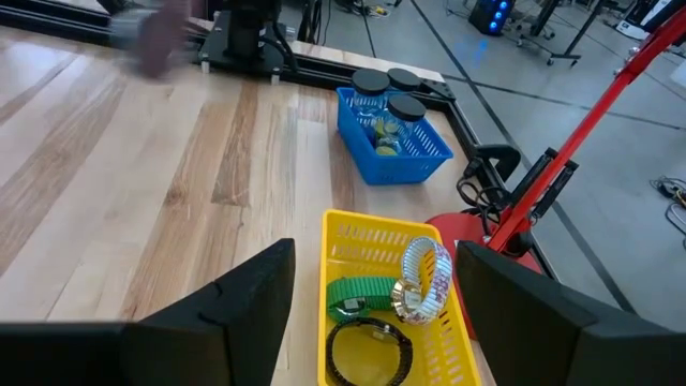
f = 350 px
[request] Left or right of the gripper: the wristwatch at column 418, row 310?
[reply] right
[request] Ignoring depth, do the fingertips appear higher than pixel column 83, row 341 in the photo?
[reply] yes
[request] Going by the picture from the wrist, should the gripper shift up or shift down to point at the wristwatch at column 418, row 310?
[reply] down
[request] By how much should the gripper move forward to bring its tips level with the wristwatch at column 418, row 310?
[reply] 13.4 centimeters
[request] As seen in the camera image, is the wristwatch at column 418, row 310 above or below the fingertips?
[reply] below
